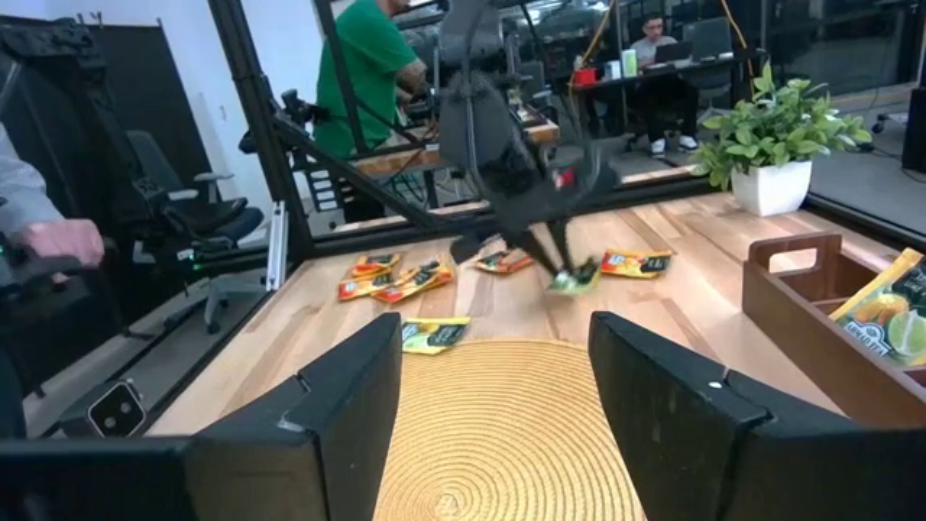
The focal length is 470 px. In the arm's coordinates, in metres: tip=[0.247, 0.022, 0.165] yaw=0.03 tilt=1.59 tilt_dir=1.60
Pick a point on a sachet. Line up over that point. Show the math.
Sachet: pixel (576, 278)
Spot straight below the gripper: below the image
Offset right in the image: about 0.079 m
Offset up in the image: about 0.368 m
Image right, in the arm's axes = (cos(yaw), sin(yaw)) = (cos(0.03), sin(0.03)) = (1.000, 0.030)
Image up, in the arm's axes = (-sin(yaw), cos(yaw)) = (-0.030, 1.000)
Move = offset right * image right + offset up * image up = 0.079 * (1.000, 0.030) + 0.368 * (-0.030, 1.000) = (0.068, 0.370) m
Goal = tip + move = (0.247, 0.022) + (0.068, 0.370) = (0.315, 0.392) m
Distance to move = sqrt(0.068^2 + 0.370^2) = 0.376 m
Lined up before the move (within 0.02 m)? 0.376 >= 0.02, so no
